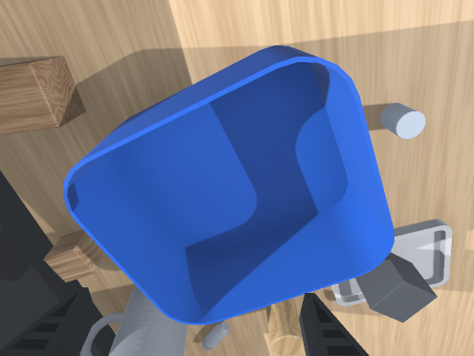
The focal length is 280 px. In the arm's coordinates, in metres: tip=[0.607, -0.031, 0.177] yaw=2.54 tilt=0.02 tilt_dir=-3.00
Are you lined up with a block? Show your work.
Block: pixel (75, 256)
Spot straight below the gripper: (218, 132)
Offset right in the picture ≈ -0.135 m
Offset up in the picture ≈ -0.117 m
Picture right, in the arm's axes = (cos(yaw), sin(yaw)) = (cos(2.54), sin(2.54)) = (-0.824, 0.566)
Picture up, in the arm's axes = (-sin(yaw), cos(yaw)) = (-0.566, -0.824)
Move = offset right × picture right + offset up × picture up = -0.135 × (-0.824, 0.566) + (-0.117) × (-0.566, -0.824) = (0.177, 0.020) m
Goal = tip + move = (0.607, -0.031) + (0.177, 0.020) = (0.784, -0.011) m
Length of the move = √(0.177² + 0.020²) = 0.178 m
Lined up (within 0.02 m)? 0.178 ≥ 0.02, so no
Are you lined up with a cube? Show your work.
Cube: pixel (37, 96)
Spot straight below the gripper: (218, 132)
Offset right in the picture ≈ -0.119 m
Offset up in the picture ≈ 0.037 m
Picture right, in the arm's axes = (cos(yaw), sin(yaw)) = (cos(2.54), sin(2.54)) = (-0.824, 0.566)
Picture up, in the arm's axes = (-sin(yaw), cos(yaw)) = (-0.566, -0.824)
Move = offset right × picture right + offset up × picture up = -0.119 × (-0.824, 0.566) + 0.037 × (-0.566, -0.824) = (0.077, -0.098) m
Goal = tip + move = (0.607, -0.031) + (0.077, -0.098) = (0.684, -0.129) m
Length of the move = √(0.077² + (-0.098)²) = 0.125 m
Lined up (within 0.02 m)? 0.125 ≥ 0.02, so no
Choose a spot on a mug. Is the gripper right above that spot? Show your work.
Mug: pixel (141, 331)
Spot straight below the gripper: (218, 132)
Offset right in the picture ≈ -0.073 m
Offset up in the picture ≈ -0.186 m
Picture right, in the arm's axes = (cos(yaw), sin(yaw)) = (cos(2.54), sin(2.54)) = (-0.824, 0.566)
Picture up, in the arm's axes = (-sin(yaw), cos(yaw)) = (-0.566, -0.824)
Move = offset right × picture right + offset up × picture up = -0.073 × (-0.824, 0.566) + (-0.186) × (-0.566, -0.824) = (0.165, 0.112) m
Goal = tip + move = (0.607, -0.031) + (0.165, 0.112) = (0.772, 0.081) m
Length of the move = √(0.165² + 0.112²) = 0.199 m
Lined up (within 0.02 m)? 0.199 ≥ 0.02, so no
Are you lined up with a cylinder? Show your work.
Cylinder: pixel (403, 121)
Spot straight below the gripper: (218, 132)
Offset right in the picture ≈ 0.145 m
Offset up in the picture ≈ 0.022 m
Picture right, in the arm's axes = (cos(yaw), sin(yaw)) = (cos(2.54), sin(2.54)) = (-0.824, 0.566)
Picture up, in the arm's axes = (-sin(yaw), cos(yaw)) = (-0.566, -0.824)
Move = offset right × picture right + offset up × picture up = 0.145 × (-0.824, 0.566) + 0.022 × (-0.566, -0.824) = (-0.132, 0.064) m
Goal = tip + move = (0.607, -0.031) + (-0.132, 0.064) = (0.475, 0.033) m
Length of the move = √((-0.132)² + 0.064²) = 0.147 m
Lined up (within 0.02 m)? 0.147 ≥ 0.02, so no
